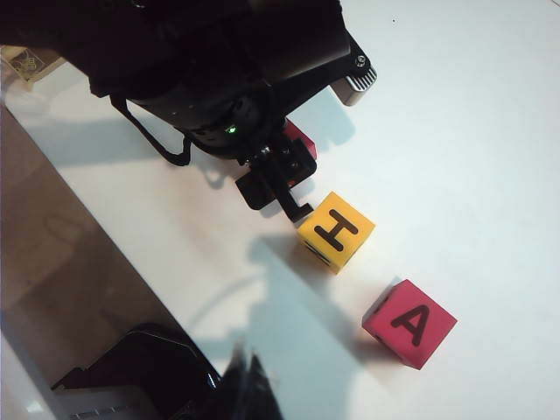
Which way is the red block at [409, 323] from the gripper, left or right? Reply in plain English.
The answer is right.

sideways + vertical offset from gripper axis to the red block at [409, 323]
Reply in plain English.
The gripper should go 10.6 cm to the right and 16.6 cm down.

